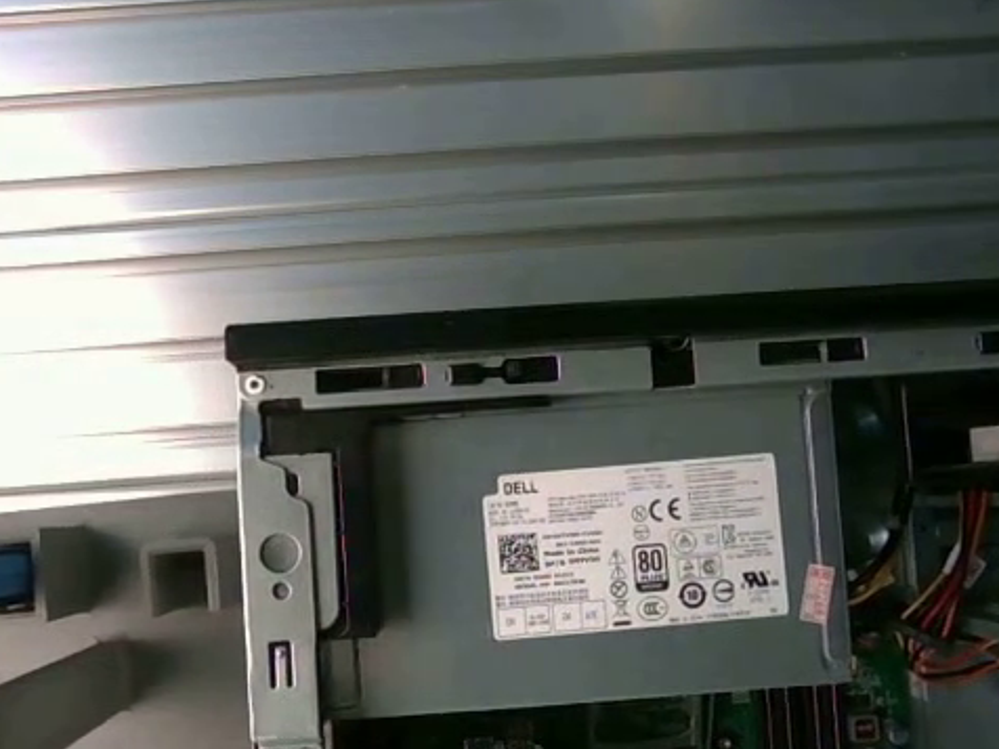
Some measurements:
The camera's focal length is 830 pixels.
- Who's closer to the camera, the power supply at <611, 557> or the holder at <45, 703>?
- The power supply.
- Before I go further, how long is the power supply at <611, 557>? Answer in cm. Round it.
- About 12cm.
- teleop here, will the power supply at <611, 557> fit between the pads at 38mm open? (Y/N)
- N.
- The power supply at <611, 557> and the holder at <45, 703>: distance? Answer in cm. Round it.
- About 20cm.
